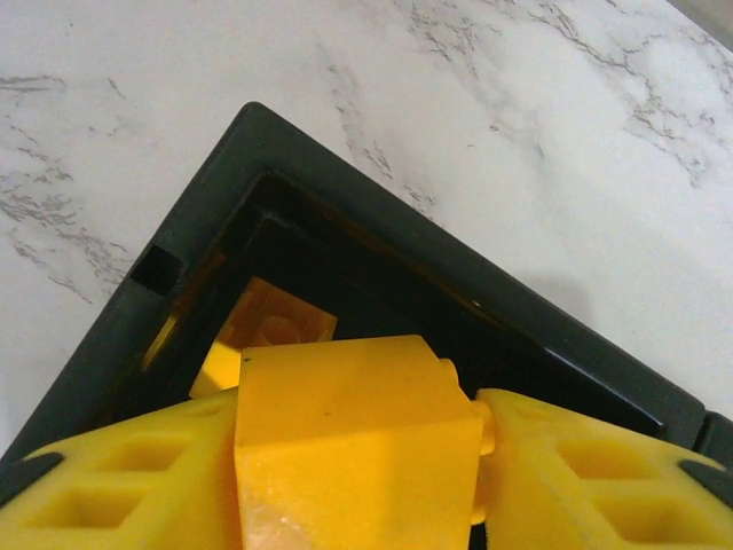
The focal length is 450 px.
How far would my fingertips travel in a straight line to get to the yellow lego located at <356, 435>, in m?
0.030
